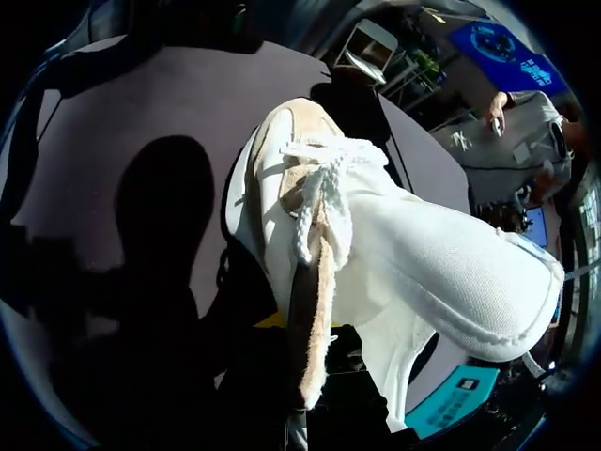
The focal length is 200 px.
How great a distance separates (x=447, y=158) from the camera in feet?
1.50

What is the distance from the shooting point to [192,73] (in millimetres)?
157

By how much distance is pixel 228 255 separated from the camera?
0.484 ft

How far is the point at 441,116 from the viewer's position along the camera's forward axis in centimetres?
120.9

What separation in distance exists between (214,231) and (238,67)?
0.22 metres

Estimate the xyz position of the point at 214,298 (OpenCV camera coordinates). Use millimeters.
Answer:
(-64, 52, 136)

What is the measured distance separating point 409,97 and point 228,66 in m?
2.15

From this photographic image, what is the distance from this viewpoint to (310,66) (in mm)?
247

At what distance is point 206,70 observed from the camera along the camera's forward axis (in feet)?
0.54

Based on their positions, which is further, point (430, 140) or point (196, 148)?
point (430, 140)

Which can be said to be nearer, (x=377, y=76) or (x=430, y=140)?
(x=430, y=140)

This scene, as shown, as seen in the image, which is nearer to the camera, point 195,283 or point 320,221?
point 320,221

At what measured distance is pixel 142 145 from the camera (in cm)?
12.5

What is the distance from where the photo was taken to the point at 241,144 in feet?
0.56

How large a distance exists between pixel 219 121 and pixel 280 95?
90 mm

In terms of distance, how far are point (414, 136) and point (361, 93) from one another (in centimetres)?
16.3

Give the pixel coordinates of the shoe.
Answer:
[376, 244]

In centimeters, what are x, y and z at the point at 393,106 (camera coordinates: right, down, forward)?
(21.4, -27.6, 34.5)
